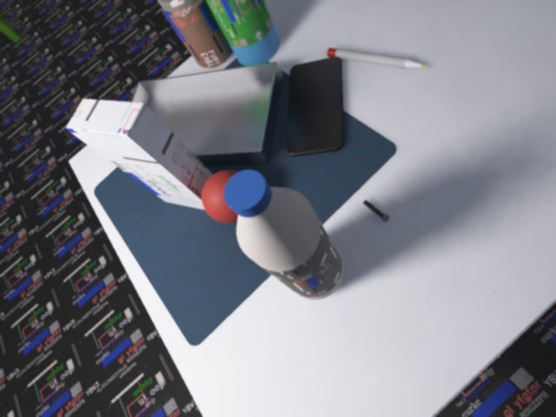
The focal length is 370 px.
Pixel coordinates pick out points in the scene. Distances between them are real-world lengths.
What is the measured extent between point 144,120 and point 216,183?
0.109 meters

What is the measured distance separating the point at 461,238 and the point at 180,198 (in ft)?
1.129

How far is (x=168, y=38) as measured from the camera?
5.729 ft

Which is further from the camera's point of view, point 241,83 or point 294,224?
point 241,83

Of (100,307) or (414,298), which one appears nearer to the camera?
(414,298)

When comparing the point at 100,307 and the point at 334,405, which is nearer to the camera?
the point at 334,405

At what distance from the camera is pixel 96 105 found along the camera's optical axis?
1.236 feet

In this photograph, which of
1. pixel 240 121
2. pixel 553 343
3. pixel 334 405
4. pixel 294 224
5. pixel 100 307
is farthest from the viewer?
pixel 100 307

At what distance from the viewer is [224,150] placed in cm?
53.4

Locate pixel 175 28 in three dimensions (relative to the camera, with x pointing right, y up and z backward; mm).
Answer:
(-156, 275, -557)

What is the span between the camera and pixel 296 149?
48.8 centimetres

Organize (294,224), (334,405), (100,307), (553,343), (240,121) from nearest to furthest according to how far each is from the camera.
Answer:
(294,224) → (334,405) → (240,121) → (553,343) → (100,307)

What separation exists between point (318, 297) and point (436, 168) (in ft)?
0.667

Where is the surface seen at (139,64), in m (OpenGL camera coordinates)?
(-0.657, 0.682, -1.733)

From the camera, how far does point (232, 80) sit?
579 millimetres

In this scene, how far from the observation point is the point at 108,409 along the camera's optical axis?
42.27 inches

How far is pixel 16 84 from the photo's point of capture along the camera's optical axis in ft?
6.622

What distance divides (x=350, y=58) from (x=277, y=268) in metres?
0.367

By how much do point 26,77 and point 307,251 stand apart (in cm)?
235.7

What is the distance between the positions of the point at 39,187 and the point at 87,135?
1481 millimetres

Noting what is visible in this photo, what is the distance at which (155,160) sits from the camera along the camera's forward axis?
15.04 inches

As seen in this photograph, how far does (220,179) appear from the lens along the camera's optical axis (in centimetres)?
43.4

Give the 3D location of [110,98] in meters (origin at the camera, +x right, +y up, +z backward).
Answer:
(-0.775, 0.509, -1.694)
